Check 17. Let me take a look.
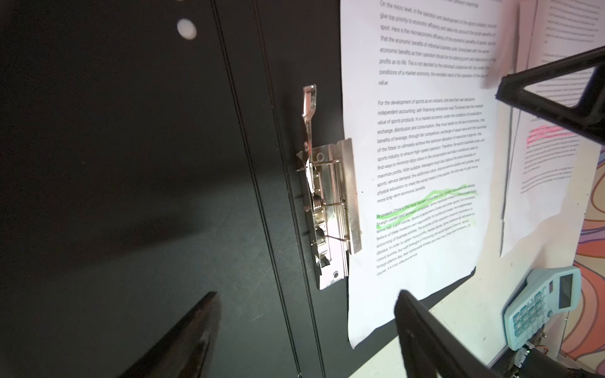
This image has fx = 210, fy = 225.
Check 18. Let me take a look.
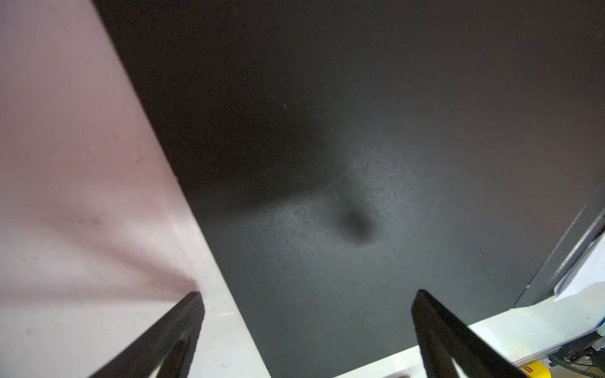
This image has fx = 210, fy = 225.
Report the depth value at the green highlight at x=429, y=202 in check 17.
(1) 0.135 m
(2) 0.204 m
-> (2)
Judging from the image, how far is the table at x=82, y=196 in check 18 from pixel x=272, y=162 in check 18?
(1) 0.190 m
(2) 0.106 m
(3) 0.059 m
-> (3)
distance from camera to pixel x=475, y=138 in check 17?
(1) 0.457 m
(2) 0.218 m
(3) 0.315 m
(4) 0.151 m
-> (2)
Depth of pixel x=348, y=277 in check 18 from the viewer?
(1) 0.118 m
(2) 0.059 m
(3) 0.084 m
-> (1)
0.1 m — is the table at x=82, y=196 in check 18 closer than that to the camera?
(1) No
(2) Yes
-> (2)
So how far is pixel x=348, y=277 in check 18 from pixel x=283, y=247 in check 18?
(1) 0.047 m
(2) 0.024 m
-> (1)
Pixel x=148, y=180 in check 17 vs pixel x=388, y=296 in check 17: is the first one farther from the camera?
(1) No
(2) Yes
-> (1)
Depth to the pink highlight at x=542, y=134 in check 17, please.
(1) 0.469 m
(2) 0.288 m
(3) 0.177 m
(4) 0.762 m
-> (2)
